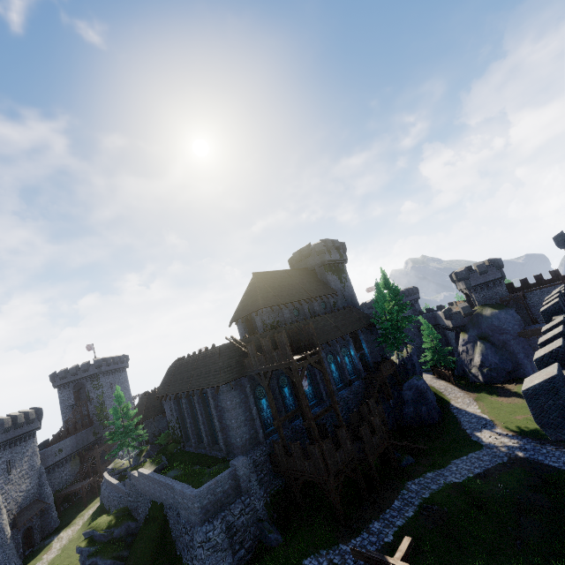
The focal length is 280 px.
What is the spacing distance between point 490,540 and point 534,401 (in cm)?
1369

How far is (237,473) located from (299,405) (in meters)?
6.96

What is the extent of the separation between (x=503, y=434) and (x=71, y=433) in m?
67.9

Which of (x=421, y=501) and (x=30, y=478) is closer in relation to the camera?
(x=421, y=501)

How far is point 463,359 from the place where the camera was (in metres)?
47.2

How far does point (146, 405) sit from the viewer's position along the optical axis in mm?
41281

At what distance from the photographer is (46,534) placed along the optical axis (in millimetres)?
39062

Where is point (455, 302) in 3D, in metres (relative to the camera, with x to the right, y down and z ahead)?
(36.20, 4.17, 59.25)

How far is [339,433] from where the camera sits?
2095cm

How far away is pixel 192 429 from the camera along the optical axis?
2848 centimetres

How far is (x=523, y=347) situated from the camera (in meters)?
41.6

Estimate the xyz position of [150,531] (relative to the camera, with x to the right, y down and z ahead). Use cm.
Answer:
(-1121, 2117, 2398)

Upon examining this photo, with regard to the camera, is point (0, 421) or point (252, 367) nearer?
point (252, 367)

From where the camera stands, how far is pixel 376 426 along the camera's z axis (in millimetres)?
24031

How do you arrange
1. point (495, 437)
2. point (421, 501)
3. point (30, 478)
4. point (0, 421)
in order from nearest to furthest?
point (421, 501) < point (495, 437) < point (0, 421) < point (30, 478)

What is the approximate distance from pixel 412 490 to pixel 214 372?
18162 mm

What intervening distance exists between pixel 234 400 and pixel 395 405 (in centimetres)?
2237

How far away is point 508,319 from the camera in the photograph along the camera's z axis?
43.7 metres

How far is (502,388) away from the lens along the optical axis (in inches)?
1538

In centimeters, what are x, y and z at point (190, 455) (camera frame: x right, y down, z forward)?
(-917, 1716, 2809)

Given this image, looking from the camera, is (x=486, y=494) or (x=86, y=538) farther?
(x=86, y=538)

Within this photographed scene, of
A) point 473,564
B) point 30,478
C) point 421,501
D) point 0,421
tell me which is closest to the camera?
point 473,564

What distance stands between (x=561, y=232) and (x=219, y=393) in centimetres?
4673
